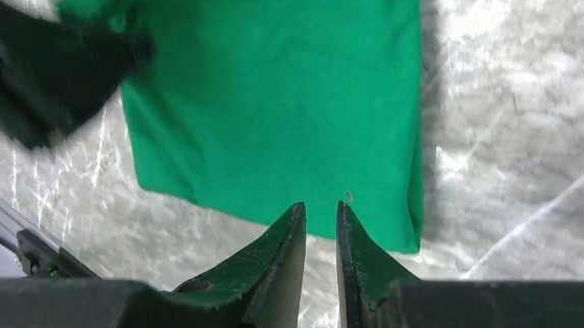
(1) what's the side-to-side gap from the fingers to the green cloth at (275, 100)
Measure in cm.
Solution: 2.8 centimetres to the left
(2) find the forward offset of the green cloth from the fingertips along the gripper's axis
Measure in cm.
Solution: About 9.1 centimetres
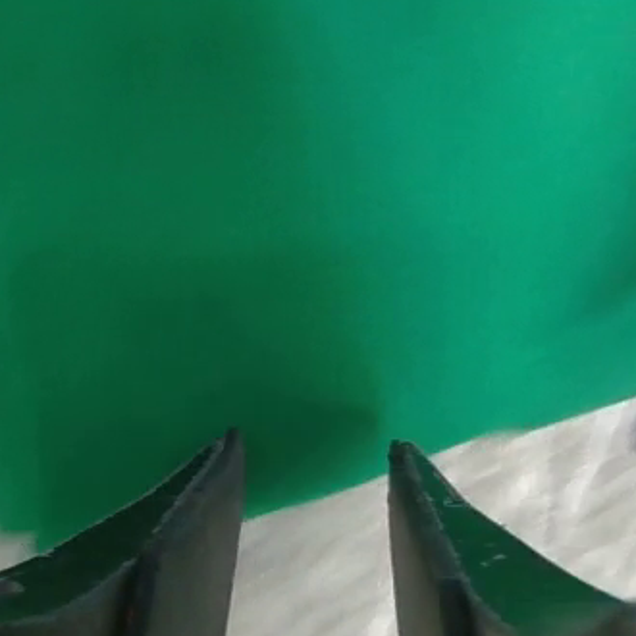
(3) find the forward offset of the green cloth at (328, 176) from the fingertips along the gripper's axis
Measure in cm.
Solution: About 7.0 centimetres
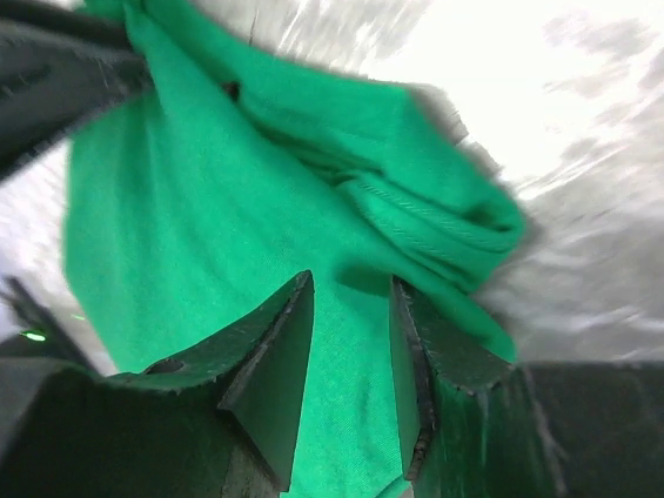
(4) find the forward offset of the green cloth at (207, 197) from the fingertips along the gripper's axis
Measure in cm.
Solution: About 5.0 centimetres
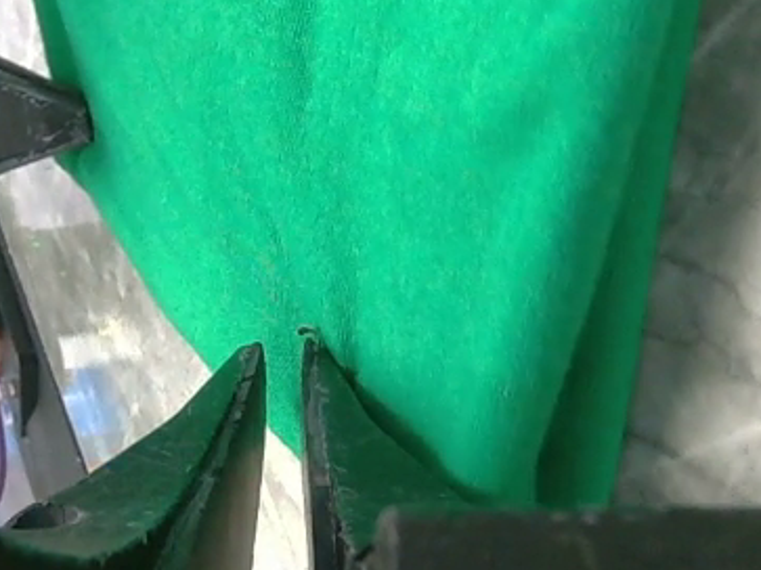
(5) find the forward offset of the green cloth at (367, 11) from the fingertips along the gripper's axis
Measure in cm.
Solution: About 2.0 centimetres
